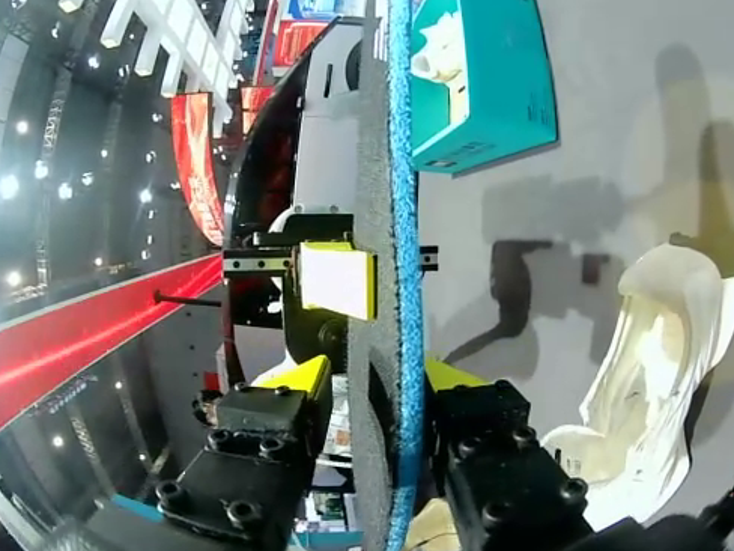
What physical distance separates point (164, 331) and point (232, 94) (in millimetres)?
5102

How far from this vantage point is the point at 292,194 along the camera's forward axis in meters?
2.581

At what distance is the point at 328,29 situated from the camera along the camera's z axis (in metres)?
2.258

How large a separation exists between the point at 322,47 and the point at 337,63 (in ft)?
0.769

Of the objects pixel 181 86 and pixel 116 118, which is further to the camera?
pixel 181 86

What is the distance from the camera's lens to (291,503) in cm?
5.4

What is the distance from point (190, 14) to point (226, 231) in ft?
19.856

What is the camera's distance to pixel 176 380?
5.529 m

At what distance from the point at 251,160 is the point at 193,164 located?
410.2 centimetres

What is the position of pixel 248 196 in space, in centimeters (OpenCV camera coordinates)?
(-100.6, -65.4, 251.7)

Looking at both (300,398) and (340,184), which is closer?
(300,398)

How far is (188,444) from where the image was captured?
5620 millimetres

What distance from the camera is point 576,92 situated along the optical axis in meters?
0.281

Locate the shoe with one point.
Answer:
[652,350]

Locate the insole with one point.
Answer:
[387,196]

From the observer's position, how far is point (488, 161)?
1.684ft

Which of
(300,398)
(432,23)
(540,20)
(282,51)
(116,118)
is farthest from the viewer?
(282,51)

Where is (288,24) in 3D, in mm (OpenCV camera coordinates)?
(-1678, -5090, 4921)

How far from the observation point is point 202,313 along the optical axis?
5.742 m
